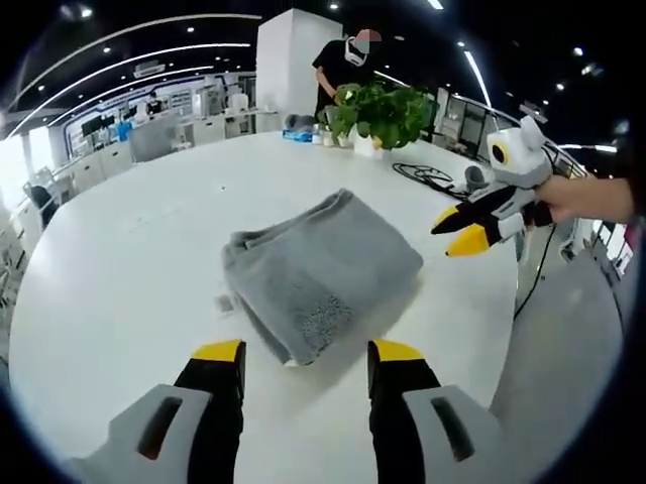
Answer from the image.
Query: Compare the depth of the surface at (x=353, y=224) and the folded grey towel at (x=318, y=269); which is closer to the camera?
Result: folded grey towel at (x=318, y=269)
Query: Compare the depth of the surface at (x=341, y=379) and the surface at (x=259, y=92); which is closer to the camera?
Result: surface at (x=341, y=379)
Query: Compare the depth of the surface at (x=265, y=86) and the surface at (x=256, y=212); which is closer to the camera?
Result: surface at (x=256, y=212)
Query: Compare the depth of the surface at (x=139, y=192) and the surface at (x=393, y=336); which is closer to the camera?
Result: surface at (x=393, y=336)
Query: Please determine how far apart the folded grey towel at (x=318, y=269) and the surface at (x=265, y=86) are. (Unit: inches) Leave out the unit.
Result: 147.7
Query: Can you measure the surface at (x=139, y=192) to the surface at (x=393, y=336) in inches? Leave out the unit.
Result: 26.1
Query: Estimate the distance that separates the surface at (x=353, y=224) and the surface at (x=256, y=212). (Unit: inches) Leave out the unit.
Result: 7.5
